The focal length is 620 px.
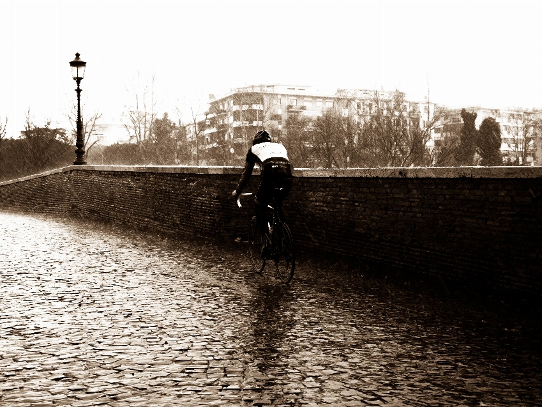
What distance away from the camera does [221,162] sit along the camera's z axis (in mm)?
60083

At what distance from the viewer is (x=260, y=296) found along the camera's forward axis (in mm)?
7280

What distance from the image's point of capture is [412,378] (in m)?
4.32

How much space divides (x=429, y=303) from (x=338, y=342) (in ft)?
6.60

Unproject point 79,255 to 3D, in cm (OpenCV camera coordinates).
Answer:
(-338, 91, 1102)

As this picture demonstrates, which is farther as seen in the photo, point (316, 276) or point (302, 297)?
point (316, 276)

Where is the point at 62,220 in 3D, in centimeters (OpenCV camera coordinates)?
(-672, 54, 2019)

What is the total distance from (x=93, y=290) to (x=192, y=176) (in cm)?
683

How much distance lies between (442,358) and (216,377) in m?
1.76

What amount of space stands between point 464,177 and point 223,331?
12.6ft

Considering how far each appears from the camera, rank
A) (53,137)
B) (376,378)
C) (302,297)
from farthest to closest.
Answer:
(53,137)
(302,297)
(376,378)

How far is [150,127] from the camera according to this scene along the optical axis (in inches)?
2341

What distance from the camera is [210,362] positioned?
4.70m

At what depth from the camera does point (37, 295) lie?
7322mm

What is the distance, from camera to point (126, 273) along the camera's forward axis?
29.5ft

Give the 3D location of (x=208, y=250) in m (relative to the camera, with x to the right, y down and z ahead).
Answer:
(-1.19, 0.88, 11.80)

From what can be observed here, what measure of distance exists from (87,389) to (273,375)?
126 cm

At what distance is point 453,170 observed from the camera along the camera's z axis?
7874 mm

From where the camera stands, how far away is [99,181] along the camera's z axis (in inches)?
771

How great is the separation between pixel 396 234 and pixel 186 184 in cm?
678

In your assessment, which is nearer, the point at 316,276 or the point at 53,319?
the point at 53,319

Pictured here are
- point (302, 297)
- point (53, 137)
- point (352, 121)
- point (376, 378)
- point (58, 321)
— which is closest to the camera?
point (376, 378)
